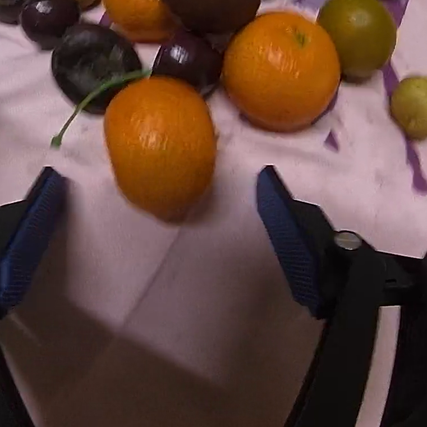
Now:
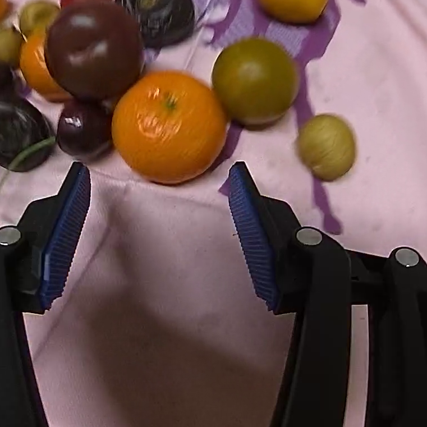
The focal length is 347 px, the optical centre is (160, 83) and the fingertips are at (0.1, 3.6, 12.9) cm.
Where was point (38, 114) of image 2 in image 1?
[130, 49]
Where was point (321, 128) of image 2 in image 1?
[417, 86]
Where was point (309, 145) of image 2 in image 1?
[406, 101]
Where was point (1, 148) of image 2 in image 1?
[85, 82]
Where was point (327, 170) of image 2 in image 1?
[420, 128]
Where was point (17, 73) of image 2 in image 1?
[91, 11]
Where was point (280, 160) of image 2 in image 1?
[375, 116]
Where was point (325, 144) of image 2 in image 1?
[421, 101]
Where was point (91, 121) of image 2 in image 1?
[200, 55]
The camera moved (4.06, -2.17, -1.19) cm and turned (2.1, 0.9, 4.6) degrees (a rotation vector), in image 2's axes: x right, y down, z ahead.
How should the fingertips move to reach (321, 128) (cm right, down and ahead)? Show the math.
In image 1: (417, 86)
Lens distortion: too large to triangulate
Depth by eye ≈ 12.9 cm
Right of the camera ≈ 6.5 cm
Down from the camera ≈ 1.8 cm
Offset = (right, down, depth) - fingertips = (6.5, 1.8, 12.9) - (0.1, 3.6, 12.9) = (6.4, -1.8, 0.0) cm
Between the fingers? no
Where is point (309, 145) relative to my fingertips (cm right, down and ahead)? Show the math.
In image 1: (406, 101)
Lens distortion: too large to triangulate
Depth by eye ≈ 13.1 cm
Right of the camera ≈ 6.1 cm
Down from the camera ≈ 2.5 cm
Offset = (right, down, depth) - fingertips = (6.1, 2.5, 13.1) - (0.1, 3.6, 12.9) = (6.0, -1.1, 0.2) cm
Between the fingers? no
